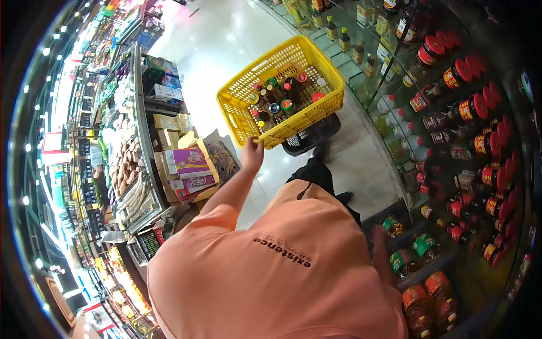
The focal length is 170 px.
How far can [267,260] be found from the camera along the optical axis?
0.688 feet

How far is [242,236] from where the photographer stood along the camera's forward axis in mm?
247

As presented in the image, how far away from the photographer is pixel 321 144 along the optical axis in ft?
4.59

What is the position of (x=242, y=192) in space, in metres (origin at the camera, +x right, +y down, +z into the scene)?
(-0.107, 0.062, 0.525)

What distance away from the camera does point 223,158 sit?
1572 millimetres

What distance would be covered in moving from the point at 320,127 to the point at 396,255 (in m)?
1.13

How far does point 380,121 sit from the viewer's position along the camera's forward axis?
40.81 inches

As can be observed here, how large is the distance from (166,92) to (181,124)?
604mm

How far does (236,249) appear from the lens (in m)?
0.22

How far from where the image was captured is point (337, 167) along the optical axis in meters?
1.48

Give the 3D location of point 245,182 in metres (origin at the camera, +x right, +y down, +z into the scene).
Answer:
(-0.100, 0.029, 0.530)

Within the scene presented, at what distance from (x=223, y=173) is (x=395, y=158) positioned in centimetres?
138.6

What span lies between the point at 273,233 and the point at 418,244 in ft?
3.12

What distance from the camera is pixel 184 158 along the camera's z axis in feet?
4.15

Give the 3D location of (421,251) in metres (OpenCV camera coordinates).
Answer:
(0.769, 0.421, 0.609)

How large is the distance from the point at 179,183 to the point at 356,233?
124.9 cm

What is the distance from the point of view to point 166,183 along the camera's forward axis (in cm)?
115.8

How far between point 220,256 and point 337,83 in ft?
2.62
